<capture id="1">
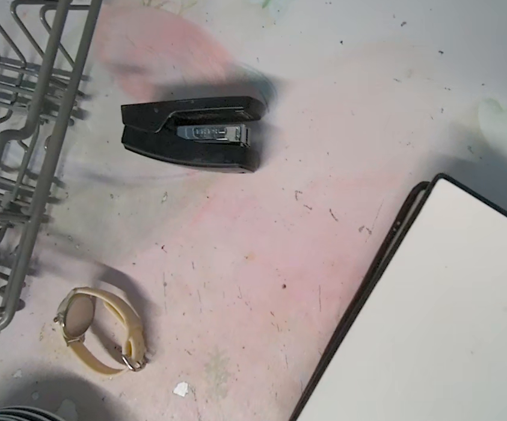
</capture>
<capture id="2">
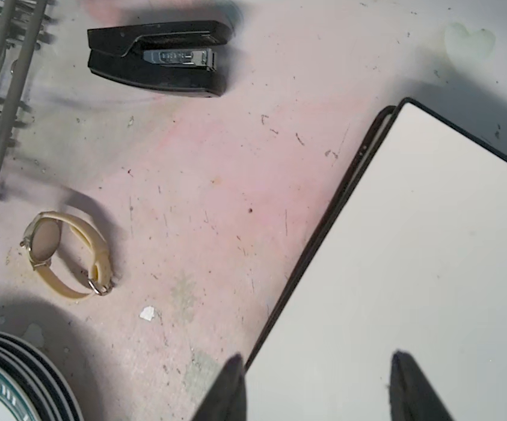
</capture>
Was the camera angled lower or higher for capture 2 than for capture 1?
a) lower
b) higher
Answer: a
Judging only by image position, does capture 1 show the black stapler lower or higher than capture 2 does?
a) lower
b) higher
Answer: a
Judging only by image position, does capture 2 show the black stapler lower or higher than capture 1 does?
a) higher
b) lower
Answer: a
